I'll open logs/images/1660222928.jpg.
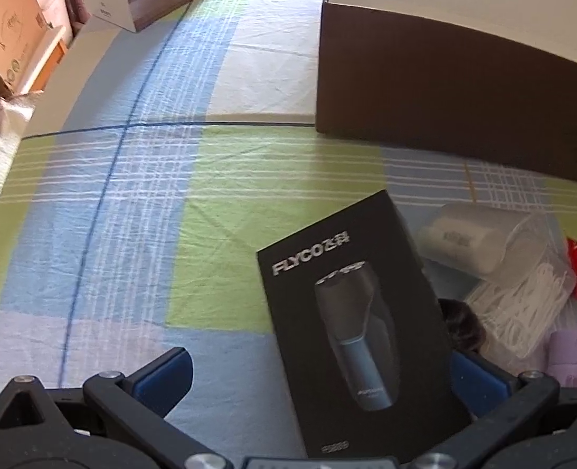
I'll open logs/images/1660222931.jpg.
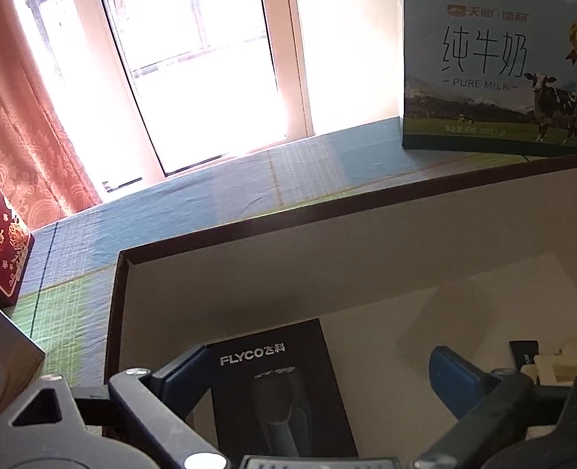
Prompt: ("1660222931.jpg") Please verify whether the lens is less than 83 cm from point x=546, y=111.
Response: yep

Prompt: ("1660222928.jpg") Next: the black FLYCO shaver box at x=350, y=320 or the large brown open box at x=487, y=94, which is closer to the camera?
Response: the black FLYCO shaver box

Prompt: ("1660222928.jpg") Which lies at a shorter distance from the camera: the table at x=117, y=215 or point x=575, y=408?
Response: point x=575, y=408

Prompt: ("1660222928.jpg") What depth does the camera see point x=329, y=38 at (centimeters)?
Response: 22.7 cm

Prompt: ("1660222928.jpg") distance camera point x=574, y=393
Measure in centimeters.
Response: 7.5 cm

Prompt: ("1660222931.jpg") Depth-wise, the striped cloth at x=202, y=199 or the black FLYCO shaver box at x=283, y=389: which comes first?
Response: the black FLYCO shaver box

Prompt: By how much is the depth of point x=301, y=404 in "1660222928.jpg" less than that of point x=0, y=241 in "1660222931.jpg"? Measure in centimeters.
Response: 18.7 cm

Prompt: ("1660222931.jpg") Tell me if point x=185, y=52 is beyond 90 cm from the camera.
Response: yep

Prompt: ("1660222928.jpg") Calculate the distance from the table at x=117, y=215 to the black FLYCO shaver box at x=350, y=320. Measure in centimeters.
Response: 19.6 cm

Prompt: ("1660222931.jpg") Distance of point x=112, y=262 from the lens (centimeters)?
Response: 39.5 cm

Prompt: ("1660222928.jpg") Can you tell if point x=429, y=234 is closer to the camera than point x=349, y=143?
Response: yep

